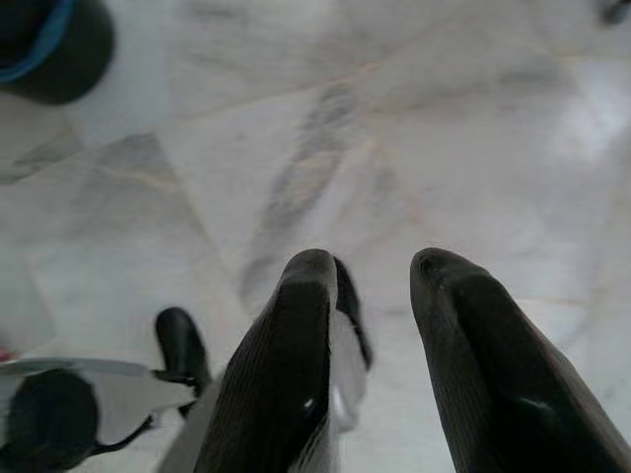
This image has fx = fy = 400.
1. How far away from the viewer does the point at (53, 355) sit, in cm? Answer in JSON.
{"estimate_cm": 73.2}
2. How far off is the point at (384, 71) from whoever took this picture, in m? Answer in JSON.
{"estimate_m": 0.666}
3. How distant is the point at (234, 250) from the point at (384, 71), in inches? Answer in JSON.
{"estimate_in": 15.5}
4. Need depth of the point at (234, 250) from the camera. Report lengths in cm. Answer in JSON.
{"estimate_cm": 69.2}
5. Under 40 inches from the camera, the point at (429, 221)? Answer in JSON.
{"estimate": true}
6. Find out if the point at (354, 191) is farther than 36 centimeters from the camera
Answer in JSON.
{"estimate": true}
